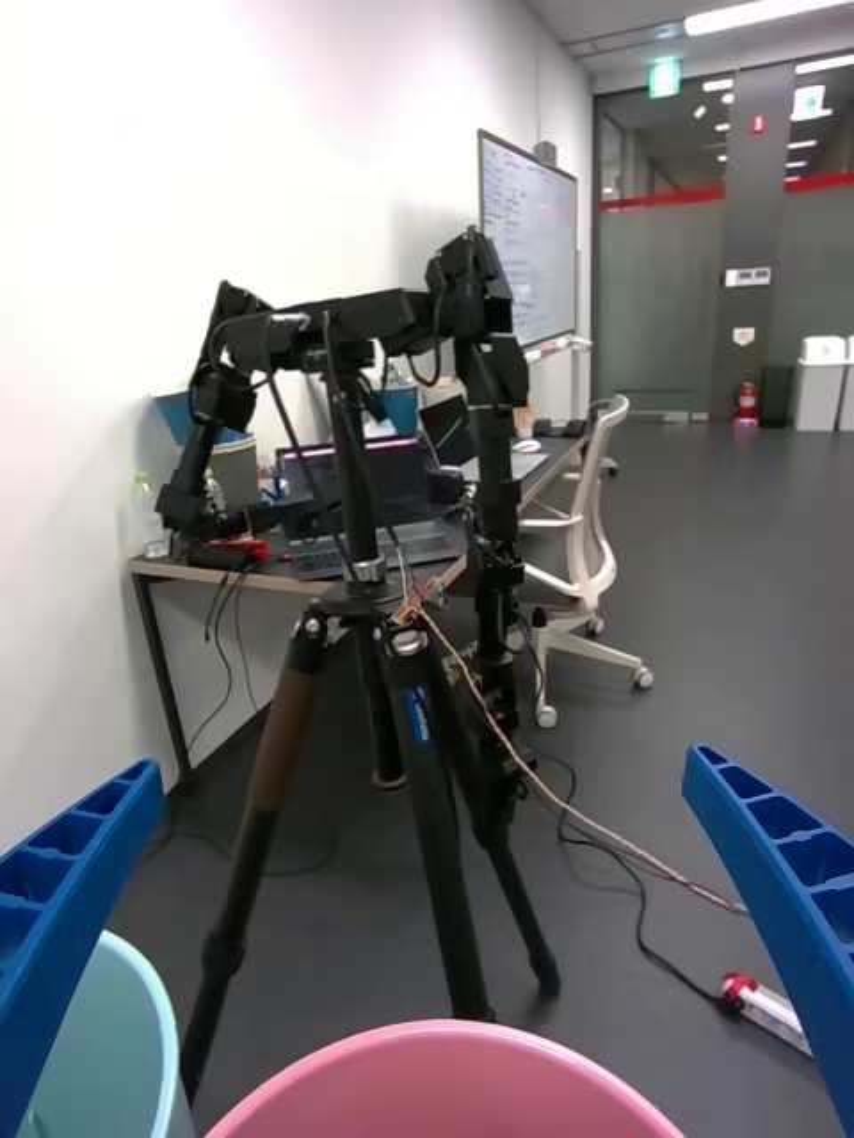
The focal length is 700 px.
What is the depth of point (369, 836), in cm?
171.6
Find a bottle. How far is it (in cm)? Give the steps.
Location: (155, 543)
Endpoints: (135, 485), (159, 557)
Apparent size = sqrt((159 - 135)**2 + (557 - 485)**2) = 76 px
Physical size ~ 18.5 cm
Distance = focal length * physical size / apparent size = 700 * 18.5 / 76 = 170.4 cm
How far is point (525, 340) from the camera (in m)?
3.465
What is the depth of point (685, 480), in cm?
447.8
